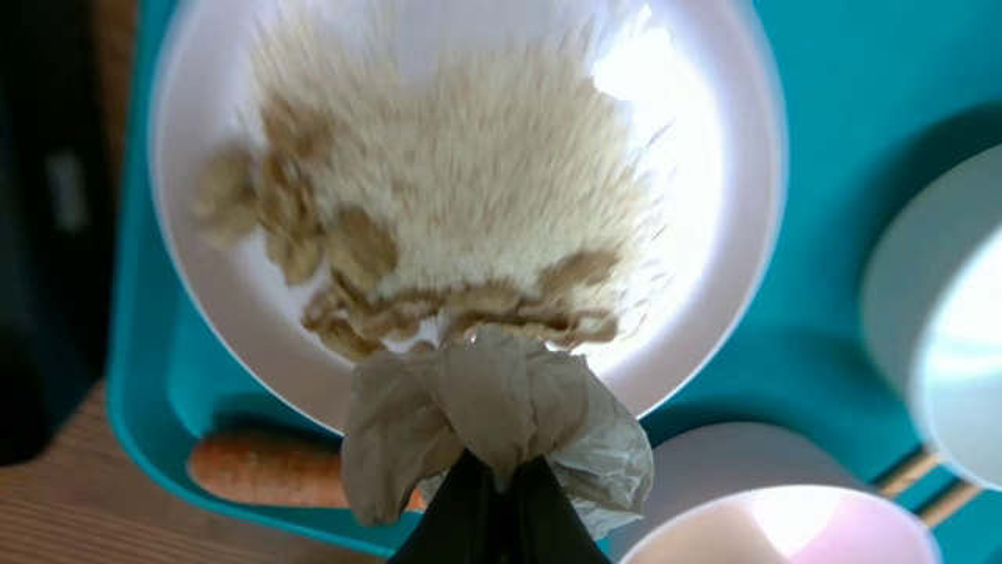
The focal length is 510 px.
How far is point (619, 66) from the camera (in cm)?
14.8
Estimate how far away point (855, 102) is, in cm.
15.9
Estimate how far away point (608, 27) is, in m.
0.144
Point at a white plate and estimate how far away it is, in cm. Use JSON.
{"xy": [728, 127], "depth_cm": 14.9}
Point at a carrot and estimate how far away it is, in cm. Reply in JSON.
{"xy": [255, 467], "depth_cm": 19.4}
